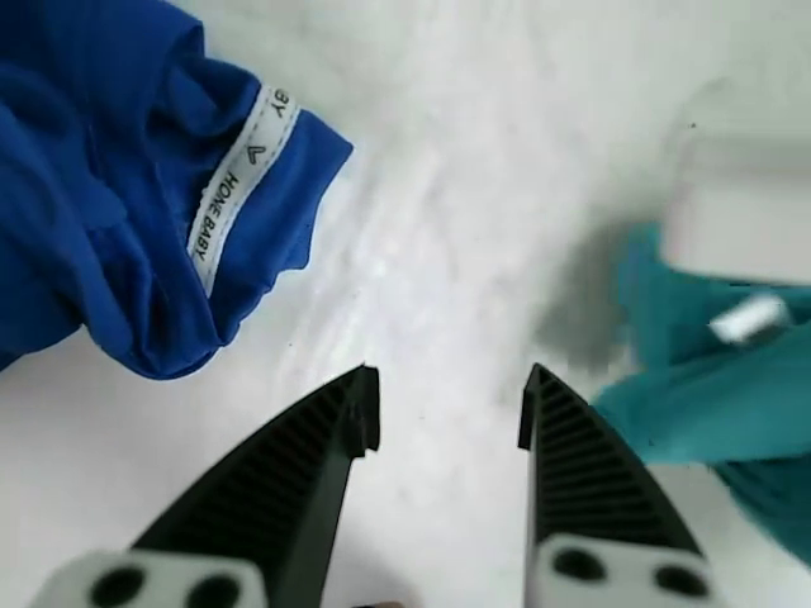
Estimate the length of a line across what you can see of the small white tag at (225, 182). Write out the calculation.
Real span ≈ 1.0 cm
Edge pixels: (211, 176), (249, 194)
Span in pixels = √((249 - 211)² + (194 - 176)²) = 42 px
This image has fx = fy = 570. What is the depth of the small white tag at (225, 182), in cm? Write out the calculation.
Distance = focal length · real span / span in pixels = 570 · 1.0 / 42 = 13.6 cm
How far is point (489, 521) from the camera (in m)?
0.230
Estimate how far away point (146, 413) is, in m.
0.204
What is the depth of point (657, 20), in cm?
14.5
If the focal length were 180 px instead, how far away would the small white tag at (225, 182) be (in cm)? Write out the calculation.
Distance = focal length · real span / span in pixels = 180 · 1.0 / 42 = 4.3 cm
